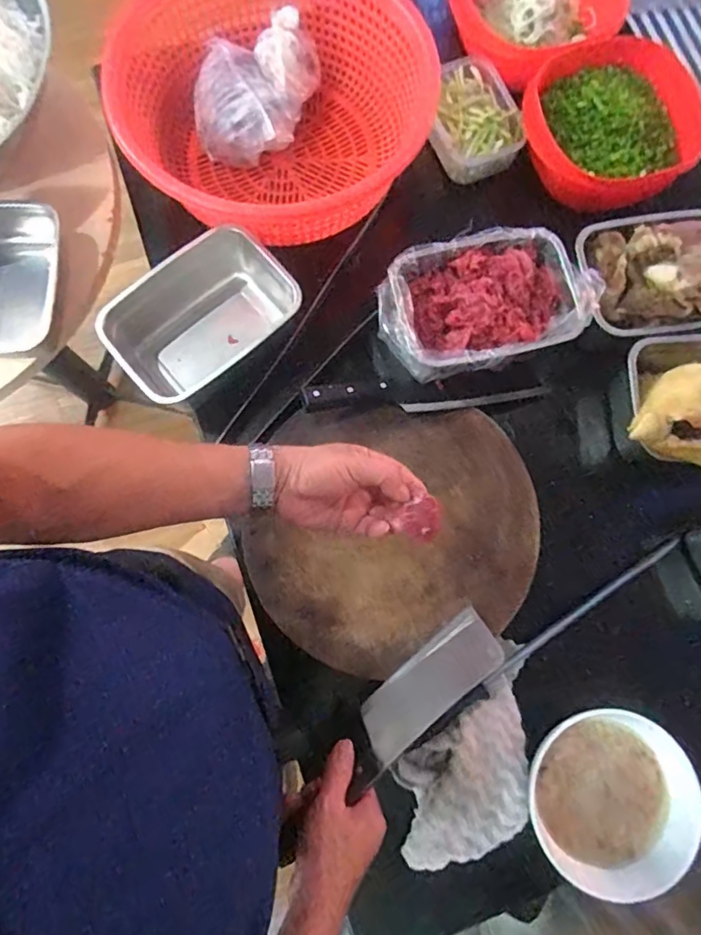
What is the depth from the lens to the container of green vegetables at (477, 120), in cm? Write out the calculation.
Edges: (468, 56), (468, 184)
Actual size across the view ≈ 17.6 cm
Size in pixels = 184 - 56 = 128 px
Focal length ≈ 550 px
Distance = focal length · actual size / size in pixels = 550 · 17.6 / 128 = 75.6 cm
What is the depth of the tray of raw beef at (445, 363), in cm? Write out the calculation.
Edges: (378, 331), (601, 279)
Actual size across the view ≈ 27.3 cm
Size in pixels = √((601 - 378)² + (331 - 279)²) = 229 px
Distance = focal length · actual size / size in pixels = 550 · 27.3 / 229 = 65.6 cm
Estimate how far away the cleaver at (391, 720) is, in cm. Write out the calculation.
Edges: (280, 834), (492, 634)
Actual size across the view ≈ 29.4 cm
Size in pixels = √((492 - 280)² + (834 - 634)²) = 291 px
Distance = focal length · actual size / size in pixels = 550 · 29.4 / 291 = 55.6 cm
